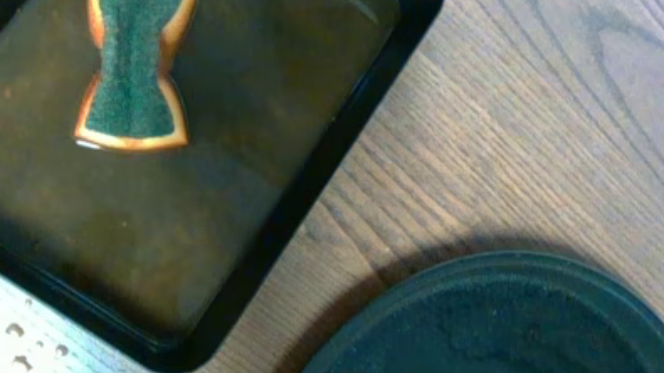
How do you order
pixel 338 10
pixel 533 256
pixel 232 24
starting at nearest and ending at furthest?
pixel 232 24 < pixel 338 10 < pixel 533 256

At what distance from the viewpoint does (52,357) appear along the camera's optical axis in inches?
10.28

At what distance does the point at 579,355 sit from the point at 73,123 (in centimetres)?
35.9

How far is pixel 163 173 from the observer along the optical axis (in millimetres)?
290

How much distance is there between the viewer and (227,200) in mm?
303

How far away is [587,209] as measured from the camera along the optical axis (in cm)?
41.0

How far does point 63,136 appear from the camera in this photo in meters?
0.269

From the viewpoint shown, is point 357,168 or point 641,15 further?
point 641,15

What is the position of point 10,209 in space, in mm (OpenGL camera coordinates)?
(-162, -11, -256)

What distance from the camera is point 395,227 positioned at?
34.8cm

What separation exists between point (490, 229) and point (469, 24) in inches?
5.33

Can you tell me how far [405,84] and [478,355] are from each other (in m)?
0.179

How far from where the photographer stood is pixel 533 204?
392 mm

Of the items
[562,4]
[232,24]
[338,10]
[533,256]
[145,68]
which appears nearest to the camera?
[145,68]

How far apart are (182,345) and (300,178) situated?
0.377 ft

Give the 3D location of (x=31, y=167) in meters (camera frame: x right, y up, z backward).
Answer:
(-0.154, 0.010, -0.262)

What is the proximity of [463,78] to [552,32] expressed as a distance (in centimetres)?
8.2

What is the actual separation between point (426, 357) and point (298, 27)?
8.46 inches

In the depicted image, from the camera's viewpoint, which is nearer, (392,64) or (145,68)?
(145,68)

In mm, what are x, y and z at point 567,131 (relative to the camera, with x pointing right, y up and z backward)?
(161, 37, -407)

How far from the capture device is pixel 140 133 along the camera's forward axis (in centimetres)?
26.4

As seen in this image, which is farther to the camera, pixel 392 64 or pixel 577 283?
pixel 577 283

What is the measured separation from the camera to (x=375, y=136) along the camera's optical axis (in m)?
0.347
